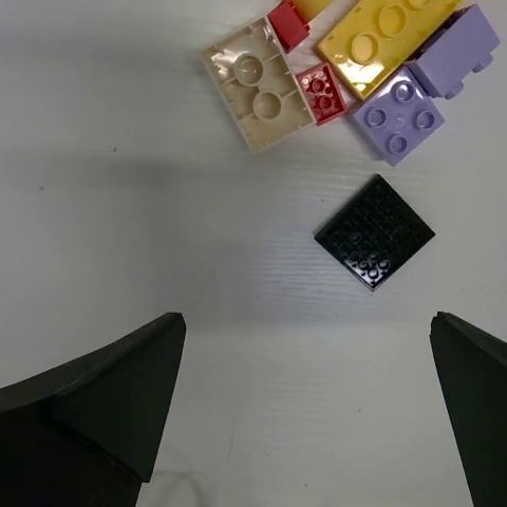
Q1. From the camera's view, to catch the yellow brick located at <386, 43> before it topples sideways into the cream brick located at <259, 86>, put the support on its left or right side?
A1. left

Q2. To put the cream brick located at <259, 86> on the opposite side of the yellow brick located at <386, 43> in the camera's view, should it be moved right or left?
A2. right

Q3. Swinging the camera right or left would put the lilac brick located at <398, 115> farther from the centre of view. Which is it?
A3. left

